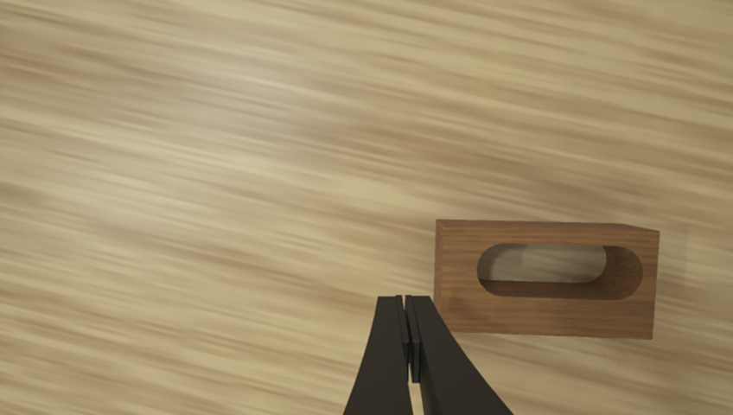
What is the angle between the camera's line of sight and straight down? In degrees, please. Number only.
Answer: 5
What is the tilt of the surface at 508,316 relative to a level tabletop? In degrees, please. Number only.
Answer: 0
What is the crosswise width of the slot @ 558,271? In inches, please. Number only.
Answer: 0.9
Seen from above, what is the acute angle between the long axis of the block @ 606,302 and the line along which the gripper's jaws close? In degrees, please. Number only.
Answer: 1
